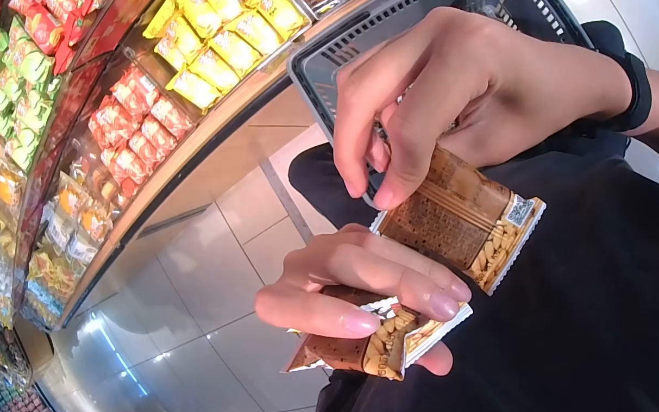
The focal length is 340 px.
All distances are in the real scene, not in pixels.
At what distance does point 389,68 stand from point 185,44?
0.561 m

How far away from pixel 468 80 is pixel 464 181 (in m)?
0.047

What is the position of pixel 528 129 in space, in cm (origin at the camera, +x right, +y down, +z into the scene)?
(9.2, -3.8, 13.4)

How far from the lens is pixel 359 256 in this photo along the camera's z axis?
5.61 inches

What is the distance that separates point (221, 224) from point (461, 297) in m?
1.415

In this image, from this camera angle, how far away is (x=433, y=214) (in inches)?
5.71

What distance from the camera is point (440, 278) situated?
0.493ft

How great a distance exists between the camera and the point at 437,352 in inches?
5.59

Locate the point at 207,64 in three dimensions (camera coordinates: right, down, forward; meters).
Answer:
(-0.233, -0.265, 0.556)

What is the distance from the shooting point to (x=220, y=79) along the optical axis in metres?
0.572

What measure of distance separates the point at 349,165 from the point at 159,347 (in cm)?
221.6

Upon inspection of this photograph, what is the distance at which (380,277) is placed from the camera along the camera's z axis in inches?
5.35

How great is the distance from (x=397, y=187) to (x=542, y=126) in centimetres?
7.8

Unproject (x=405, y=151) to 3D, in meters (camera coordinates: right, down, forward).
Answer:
(0.029, -0.021, 0.125)

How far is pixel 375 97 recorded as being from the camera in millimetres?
133

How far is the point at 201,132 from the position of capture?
699mm

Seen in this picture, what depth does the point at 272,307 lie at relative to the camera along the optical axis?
0.445 ft
